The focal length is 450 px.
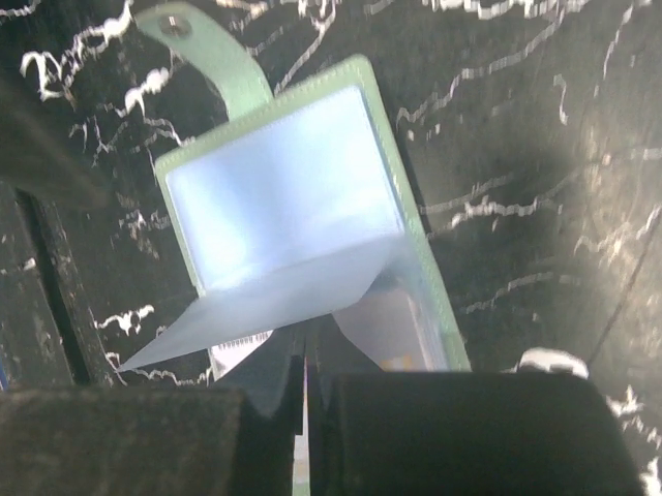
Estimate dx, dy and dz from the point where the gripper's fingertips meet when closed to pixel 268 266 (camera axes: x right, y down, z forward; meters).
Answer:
(-0.017, -0.013, 0.027)

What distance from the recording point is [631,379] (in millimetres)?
141

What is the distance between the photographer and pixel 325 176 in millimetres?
160

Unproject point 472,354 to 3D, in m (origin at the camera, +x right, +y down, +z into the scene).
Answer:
(0.049, 0.038, 0.159)

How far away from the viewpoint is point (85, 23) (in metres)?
0.206

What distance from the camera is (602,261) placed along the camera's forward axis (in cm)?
14.0

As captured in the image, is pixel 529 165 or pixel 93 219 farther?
pixel 93 219

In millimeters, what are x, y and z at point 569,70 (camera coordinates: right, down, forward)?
(71, -53, 136)

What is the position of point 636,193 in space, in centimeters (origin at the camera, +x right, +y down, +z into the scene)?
(9.0, -1.6, 13.4)

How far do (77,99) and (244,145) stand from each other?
0.350ft

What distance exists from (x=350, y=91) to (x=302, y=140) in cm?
2.4

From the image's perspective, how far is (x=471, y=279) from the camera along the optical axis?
15.5 cm

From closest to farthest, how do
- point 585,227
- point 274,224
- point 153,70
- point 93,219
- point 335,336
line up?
point 335,336, point 585,227, point 274,224, point 153,70, point 93,219

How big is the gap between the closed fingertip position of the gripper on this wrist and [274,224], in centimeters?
3.9

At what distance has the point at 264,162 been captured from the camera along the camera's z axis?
0.168 metres

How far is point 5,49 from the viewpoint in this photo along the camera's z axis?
230 mm

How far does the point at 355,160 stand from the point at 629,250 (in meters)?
0.089

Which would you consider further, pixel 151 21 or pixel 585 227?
pixel 151 21

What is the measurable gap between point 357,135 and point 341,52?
3.3 cm

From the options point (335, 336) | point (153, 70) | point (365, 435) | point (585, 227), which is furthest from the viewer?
point (153, 70)

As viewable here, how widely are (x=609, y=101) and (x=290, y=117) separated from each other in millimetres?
101

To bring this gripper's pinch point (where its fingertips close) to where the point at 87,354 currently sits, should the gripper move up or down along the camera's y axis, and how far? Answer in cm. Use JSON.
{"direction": "down", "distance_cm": 3.9}

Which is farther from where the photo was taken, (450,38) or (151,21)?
(151,21)

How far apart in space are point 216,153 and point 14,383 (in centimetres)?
21.7

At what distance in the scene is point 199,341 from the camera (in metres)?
0.184

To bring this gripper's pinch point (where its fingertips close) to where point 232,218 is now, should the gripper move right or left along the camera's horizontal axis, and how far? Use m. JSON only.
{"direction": "left", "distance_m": 0.032}

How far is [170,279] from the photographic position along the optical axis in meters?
0.207
